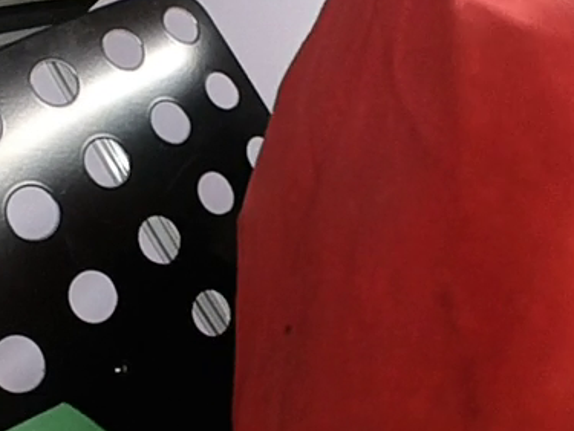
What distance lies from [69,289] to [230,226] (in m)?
0.092

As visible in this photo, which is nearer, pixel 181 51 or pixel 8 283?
pixel 8 283

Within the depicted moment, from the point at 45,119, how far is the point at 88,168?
2.9 centimetres

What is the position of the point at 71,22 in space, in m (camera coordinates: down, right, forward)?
(-0.094, -0.100, 0.219)

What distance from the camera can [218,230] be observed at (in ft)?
0.836

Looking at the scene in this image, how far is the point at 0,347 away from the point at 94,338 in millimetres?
40

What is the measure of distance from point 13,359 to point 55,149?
0.292ft

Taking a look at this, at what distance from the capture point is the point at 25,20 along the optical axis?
234.7cm

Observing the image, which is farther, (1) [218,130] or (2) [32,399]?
(1) [218,130]

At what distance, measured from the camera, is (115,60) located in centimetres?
23.1

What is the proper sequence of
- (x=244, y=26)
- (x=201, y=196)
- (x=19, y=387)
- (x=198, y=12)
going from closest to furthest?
(x=19, y=387)
(x=201, y=196)
(x=198, y=12)
(x=244, y=26)

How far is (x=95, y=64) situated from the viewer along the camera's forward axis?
0.223m

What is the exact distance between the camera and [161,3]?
0.852 ft

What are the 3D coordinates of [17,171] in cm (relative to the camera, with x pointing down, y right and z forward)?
(-1.9, -10.7, 18.6)

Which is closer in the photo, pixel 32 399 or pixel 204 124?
pixel 32 399

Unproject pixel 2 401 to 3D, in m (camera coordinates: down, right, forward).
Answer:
(0.068, -0.106, 0.162)

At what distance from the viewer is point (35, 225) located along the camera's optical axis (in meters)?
0.188

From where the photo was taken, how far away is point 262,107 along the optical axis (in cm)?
29.9

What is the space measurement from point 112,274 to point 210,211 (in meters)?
0.064

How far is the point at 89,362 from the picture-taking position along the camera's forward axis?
19.2cm

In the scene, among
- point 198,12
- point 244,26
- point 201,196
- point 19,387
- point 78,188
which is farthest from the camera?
point 244,26

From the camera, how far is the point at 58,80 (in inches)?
8.20

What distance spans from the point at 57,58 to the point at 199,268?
11.9 centimetres
